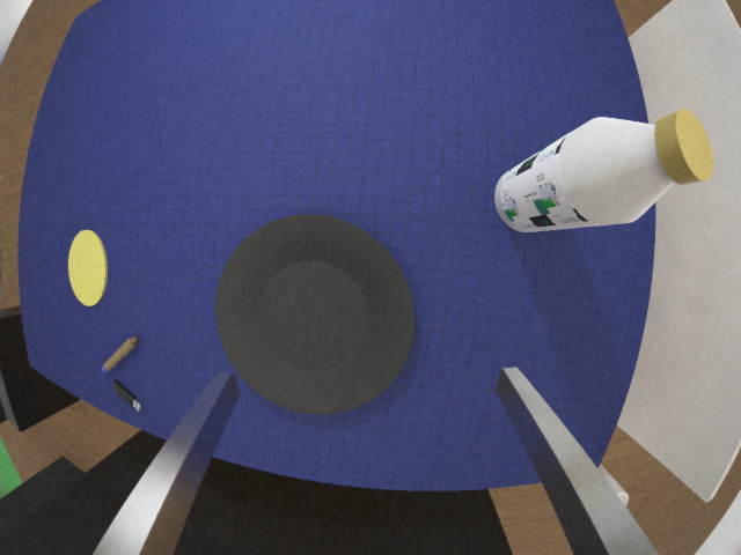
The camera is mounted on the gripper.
[request] Looking through the gripper camera, what's the vertical distance between the gripper's aim line and the spot at x=510, y=131?
A) up by 5 in
B) down by 5 in
[reply] A)
[request] Would moving the gripper 4 in in its pointing direction leave it still before the plate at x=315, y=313?
A) No
B) Yes
[reply] B)
[request] Determine if the plate is positioned left of the end effector.
A) No
B) Yes
[reply] B)
[request] closer to the fingers: the bottle or the coaster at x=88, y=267
A) the coaster
B) the bottle
[reply] B)
